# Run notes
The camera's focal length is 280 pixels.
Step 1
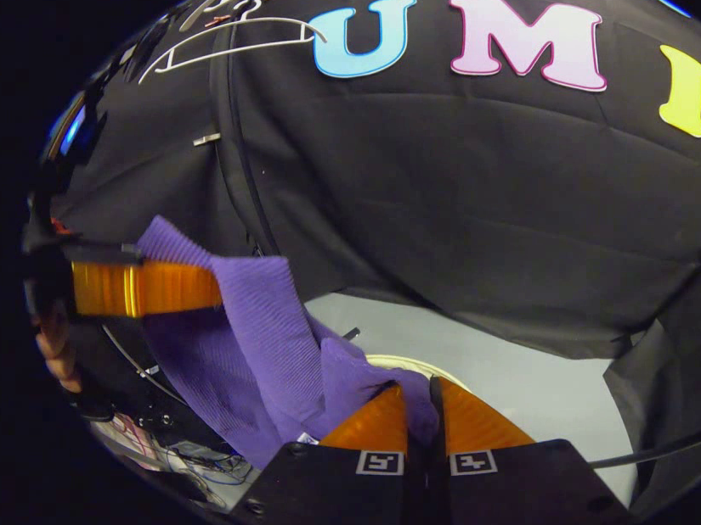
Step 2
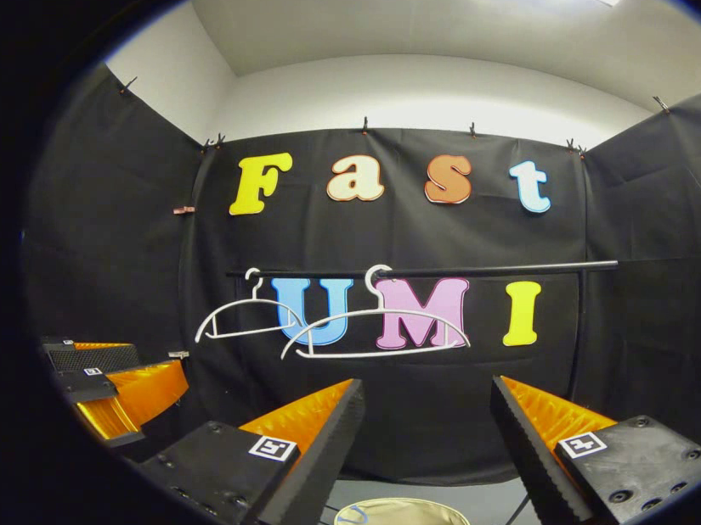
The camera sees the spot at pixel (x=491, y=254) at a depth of 38.3 in.
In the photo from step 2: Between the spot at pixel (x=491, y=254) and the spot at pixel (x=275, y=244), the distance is 34.7 in.
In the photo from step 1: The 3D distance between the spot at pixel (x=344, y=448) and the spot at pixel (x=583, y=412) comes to 34.2 in.
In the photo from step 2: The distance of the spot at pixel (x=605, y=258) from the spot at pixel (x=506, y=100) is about 51.8 in.
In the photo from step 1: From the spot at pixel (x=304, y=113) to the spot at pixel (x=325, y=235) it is 19.5 in.
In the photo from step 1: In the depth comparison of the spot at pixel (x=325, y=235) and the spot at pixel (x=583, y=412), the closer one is the spot at pixel (x=583, y=412).
